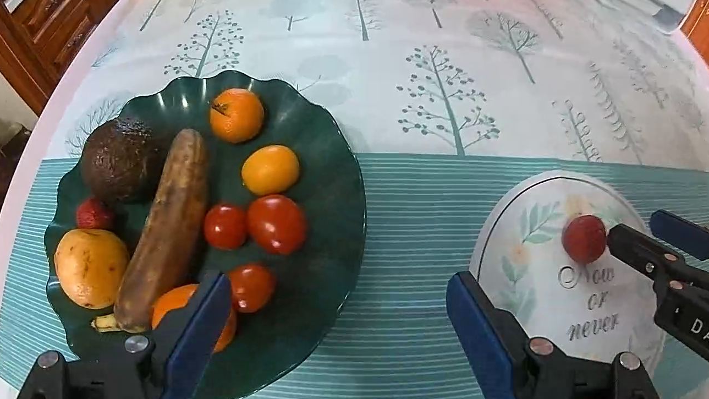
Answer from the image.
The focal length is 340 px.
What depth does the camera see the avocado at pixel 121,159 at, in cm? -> The avocado at pixel 121,159 sits about 18 cm away.
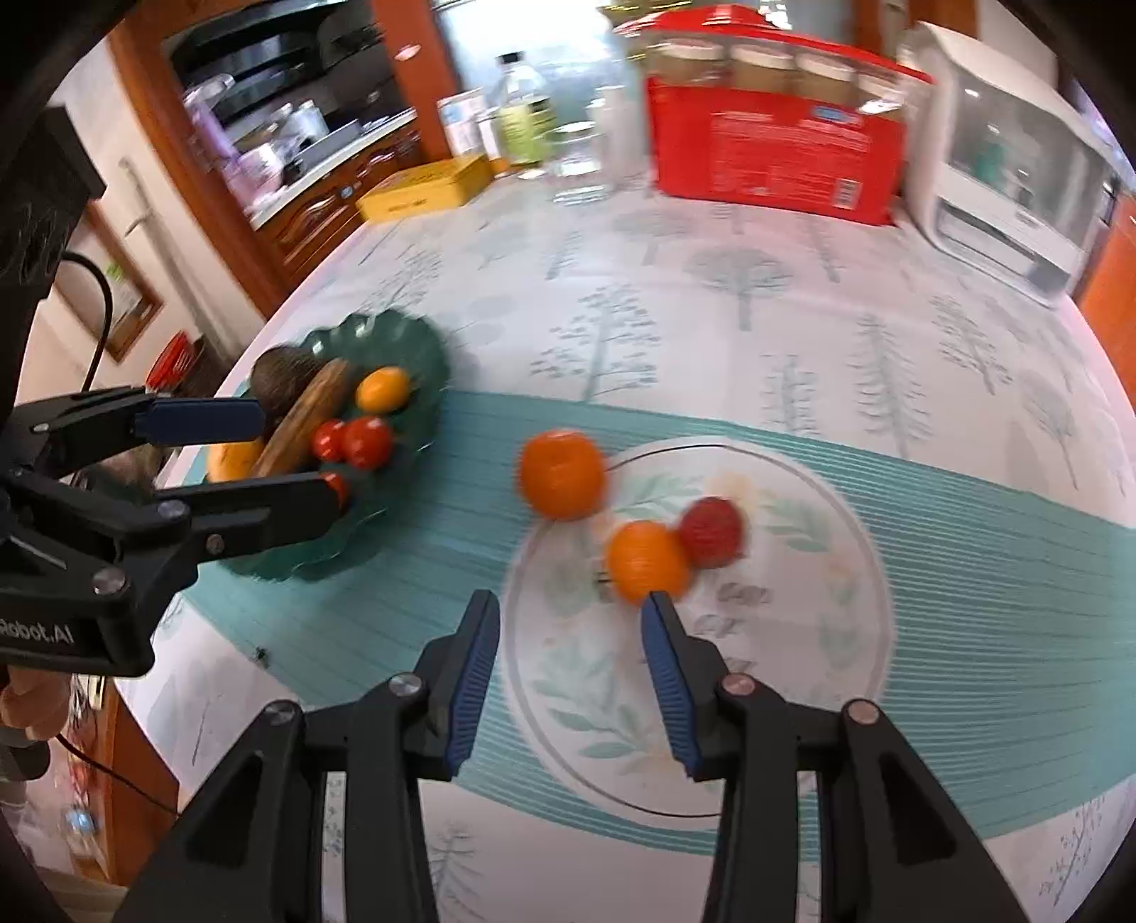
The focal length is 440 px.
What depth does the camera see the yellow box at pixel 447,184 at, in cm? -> The yellow box at pixel 447,184 sits about 45 cm away.
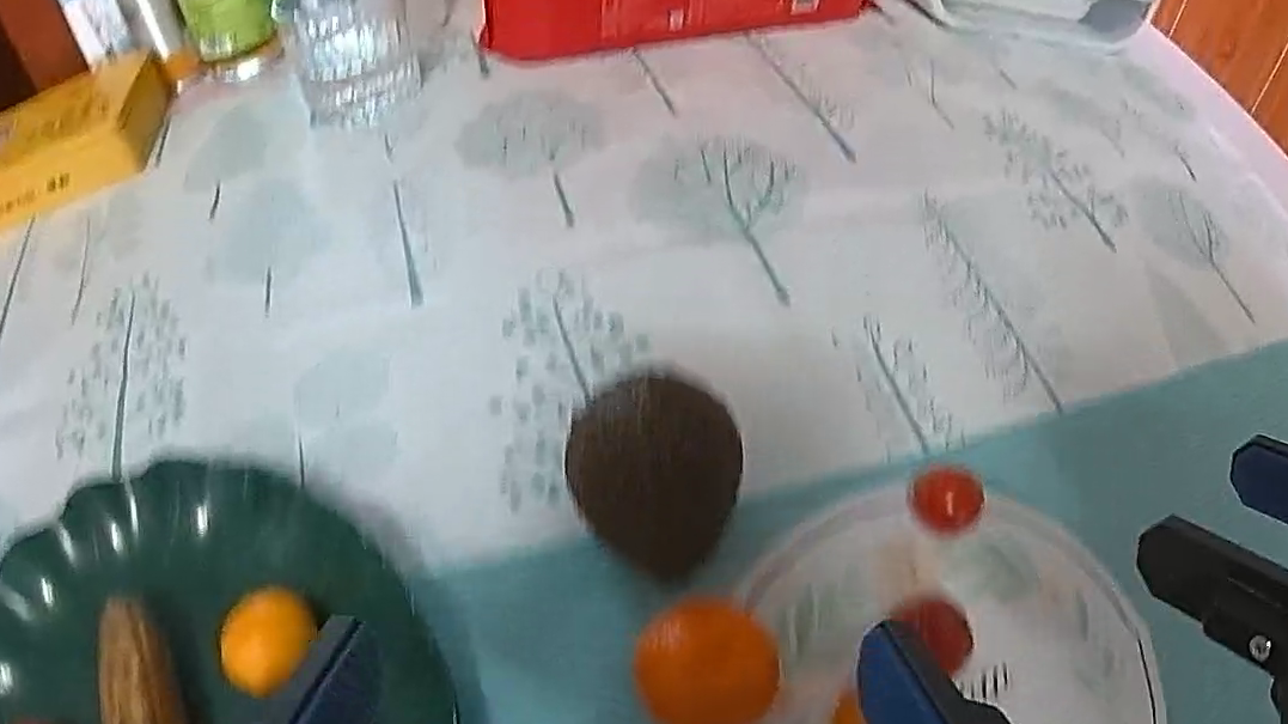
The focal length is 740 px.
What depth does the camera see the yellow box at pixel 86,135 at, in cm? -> The yellow box at pixel 86,135 sits about 36 cm away.
